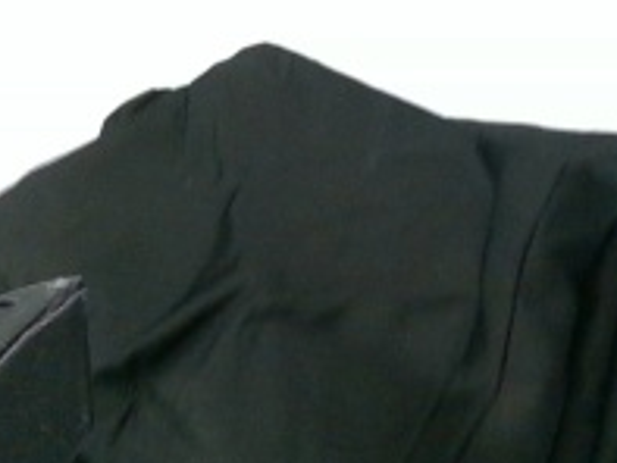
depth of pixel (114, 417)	19.8 cm
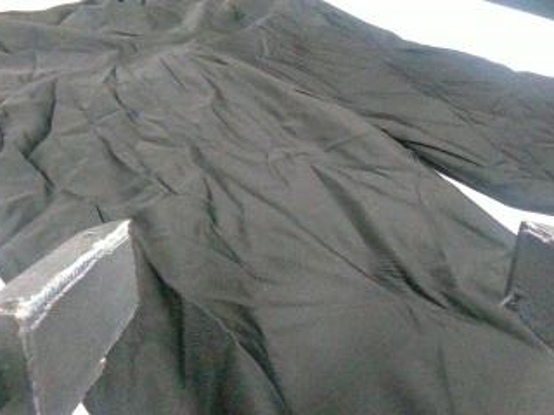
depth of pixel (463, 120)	26.9 cm
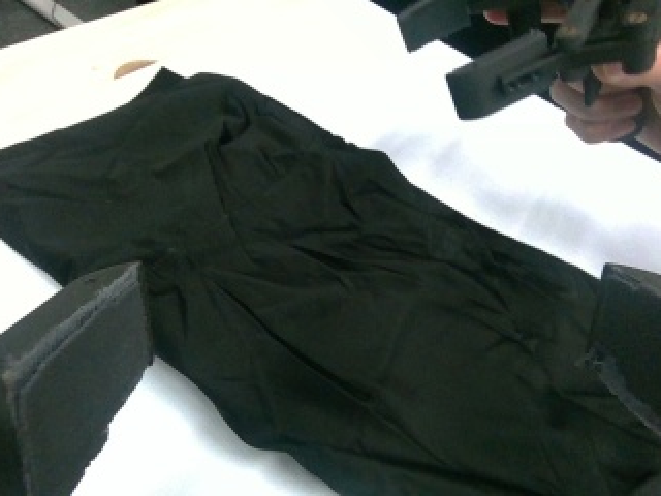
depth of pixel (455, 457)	19.5 cm
